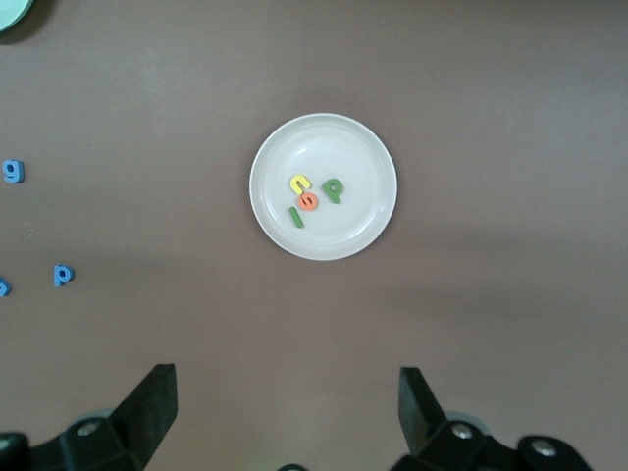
The true width of the beige plate is 19.8 cm.
Seen from the camera, the beige plate lies at a depth of 51.7 cm.
